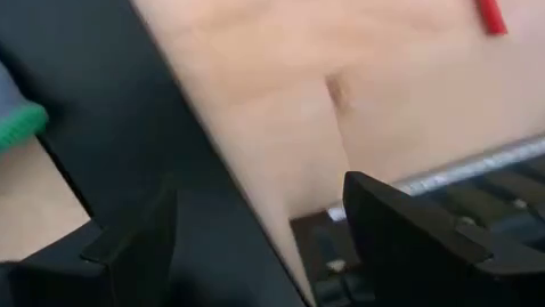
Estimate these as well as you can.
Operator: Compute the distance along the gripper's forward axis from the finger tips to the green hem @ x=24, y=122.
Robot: roughly 1.7 cm
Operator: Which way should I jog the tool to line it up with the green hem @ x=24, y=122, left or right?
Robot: left
